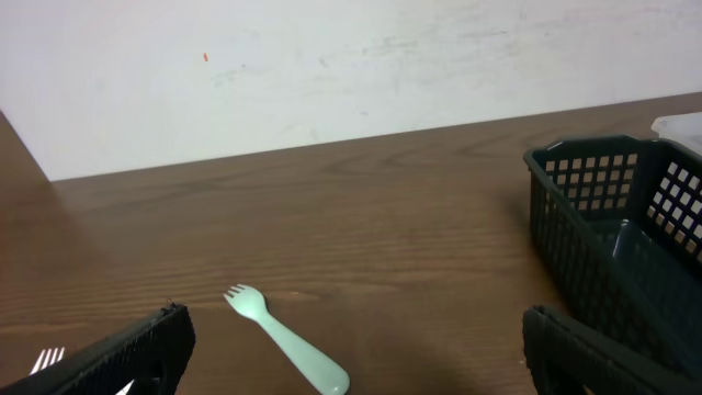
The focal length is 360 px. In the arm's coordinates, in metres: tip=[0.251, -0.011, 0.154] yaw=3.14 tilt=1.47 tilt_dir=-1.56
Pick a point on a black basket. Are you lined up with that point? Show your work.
Black basket: pixel (618, 185)
Where the gripper would land, going straight down: below the image
Error right in the image ≈ 0.241 m
Error up in the image ≈ 0.231 m
Image right, in the arm's axes = (cos(yaw), sin(yaw)) = (cos(3.14), sin(3.14)) = (-1.000, 0.002)
Image up, in the arm's axes = (-sin(yaw), cos(yaw)) = (-0.002, -1.000)
Move = error right × image right + error up × image up = 0.241 × (-1.000, 0.002) + 0.231 × (-0.002, -1.000) = (-0.241, -0.231) m
Goal = tip + move = (0.251, -0.011) + (-0.241, -0.231) = (0.010, -0.242) m
Distance to move = √((-0.241)² + (-0.231)²) = 0.334 m
Lined up (within 0.02 m)? 0.334 ≥ 0.02, so no
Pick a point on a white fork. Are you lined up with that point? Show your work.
White fork: pixel (315, 365)
Where the gripper would land, going straight down: below the image
Error right in the image ≈ -0.047 m
Error up in the image ≈ 0.096 m
Image right, in the arm's axes = (cos(yaw), sin(yaw)) = (cos(3.14), sin(3.14)) = (-1.000, 0.002)
Image up, in the arm's axes = (-sin(yaw), cos(yaw)) = (-0.002, -1.000)
Move = error right × image right + error up × image up = -0.047 × (-1.000, 0.002) + 0.096 × (-0.002, -1.000) = (0.047, -0.096) m
Goal = tip + move = (0.251, -0.011) + (0.047, -0.096) = (0.298, -0.107) m
Distance to move = √(0.047² + (-0.096)²) = 0.107 m
Lined up (within 0.02 m)? 0.107 ≥ 0.02, so no
